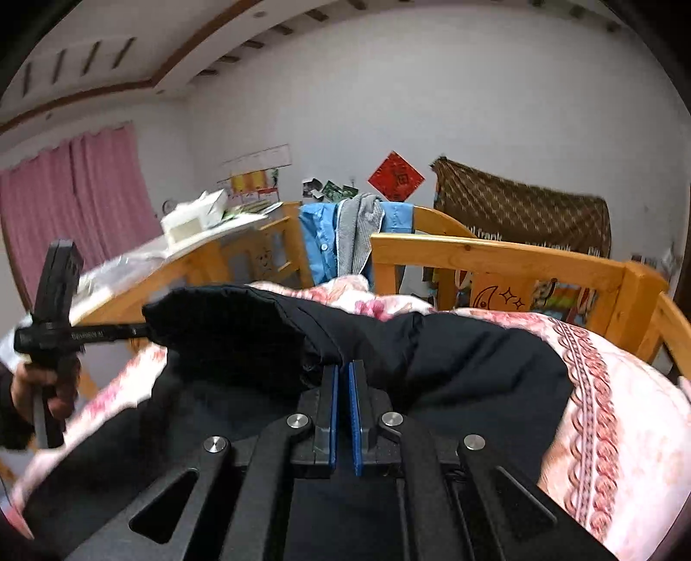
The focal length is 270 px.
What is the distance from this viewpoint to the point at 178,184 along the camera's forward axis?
2337 mm

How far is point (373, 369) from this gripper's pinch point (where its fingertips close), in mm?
22

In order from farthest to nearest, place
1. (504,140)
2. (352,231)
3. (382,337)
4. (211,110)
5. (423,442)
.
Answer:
(211,110)
(504,140)
(352,231)
(382,337)
(423,442)

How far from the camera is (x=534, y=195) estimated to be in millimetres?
1420

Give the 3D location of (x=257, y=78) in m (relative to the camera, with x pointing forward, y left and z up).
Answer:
(1.683, 0.756, 1.979)

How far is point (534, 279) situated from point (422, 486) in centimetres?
45.4

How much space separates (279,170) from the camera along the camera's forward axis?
6.759ft

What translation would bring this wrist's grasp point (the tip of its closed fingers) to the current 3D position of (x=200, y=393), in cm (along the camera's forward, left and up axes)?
(5.0, 11.3, -3.9)

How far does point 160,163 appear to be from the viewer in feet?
6.83

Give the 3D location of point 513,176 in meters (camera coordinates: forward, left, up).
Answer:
(1.422, -1.199, 0.851)

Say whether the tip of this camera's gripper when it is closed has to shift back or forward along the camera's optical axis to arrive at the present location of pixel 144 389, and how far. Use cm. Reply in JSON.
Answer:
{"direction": "forward", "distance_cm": 19.7}

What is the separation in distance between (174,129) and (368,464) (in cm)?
337.8

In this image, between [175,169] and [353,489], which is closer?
[353,489]

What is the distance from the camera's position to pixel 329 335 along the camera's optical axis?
158mm

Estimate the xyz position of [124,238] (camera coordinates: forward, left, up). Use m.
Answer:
(1.892, 2.109, 0.578)

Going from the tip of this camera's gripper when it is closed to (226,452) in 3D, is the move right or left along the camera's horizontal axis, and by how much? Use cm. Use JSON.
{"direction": "left", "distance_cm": 3.3}

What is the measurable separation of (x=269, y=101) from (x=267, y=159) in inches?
21.76

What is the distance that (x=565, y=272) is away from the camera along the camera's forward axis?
1.079 ft

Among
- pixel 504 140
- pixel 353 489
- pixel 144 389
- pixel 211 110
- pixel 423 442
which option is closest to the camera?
pixel 423 442

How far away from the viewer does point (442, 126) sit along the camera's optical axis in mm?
1458

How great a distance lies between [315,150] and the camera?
73.40 inches

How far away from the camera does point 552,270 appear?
0.34 meters

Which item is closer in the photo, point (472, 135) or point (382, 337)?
point (382, 337)

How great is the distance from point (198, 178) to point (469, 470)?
10.537 ft

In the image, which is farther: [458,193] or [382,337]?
[458,193]

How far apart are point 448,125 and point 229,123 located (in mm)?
1958

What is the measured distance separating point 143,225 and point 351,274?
2.38 meters
